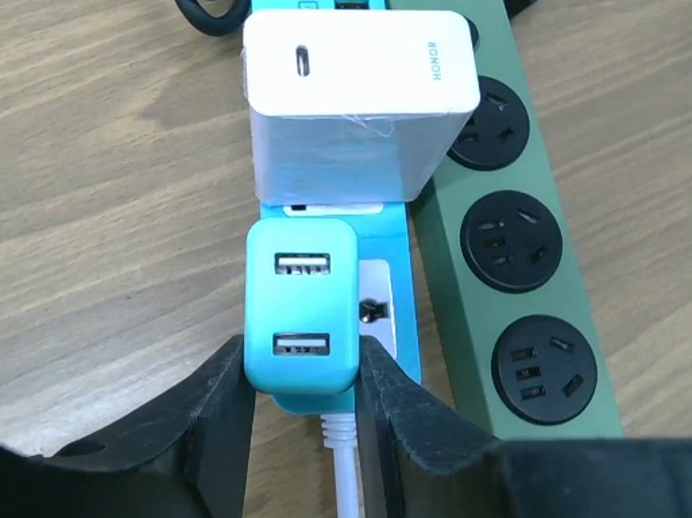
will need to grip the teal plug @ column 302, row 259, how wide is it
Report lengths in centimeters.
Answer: 2.5
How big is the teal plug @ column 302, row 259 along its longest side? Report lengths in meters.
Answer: 0.039
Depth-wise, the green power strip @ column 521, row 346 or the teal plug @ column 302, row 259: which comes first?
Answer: teal plug
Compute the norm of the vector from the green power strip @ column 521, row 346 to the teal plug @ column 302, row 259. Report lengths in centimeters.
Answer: 9.3
